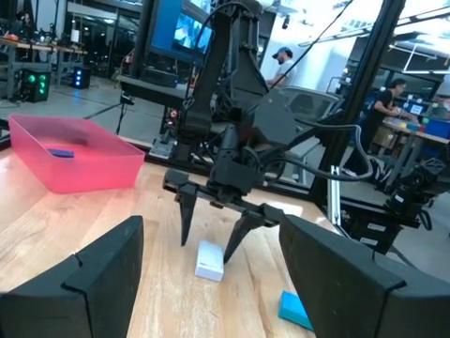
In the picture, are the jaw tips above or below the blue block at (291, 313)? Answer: above
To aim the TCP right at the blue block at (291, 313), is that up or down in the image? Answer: down
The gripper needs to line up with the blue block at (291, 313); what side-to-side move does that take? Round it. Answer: 12 centimeters right
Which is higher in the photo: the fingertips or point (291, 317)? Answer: the fingertips
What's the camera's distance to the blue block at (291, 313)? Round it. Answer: 35 centimeters
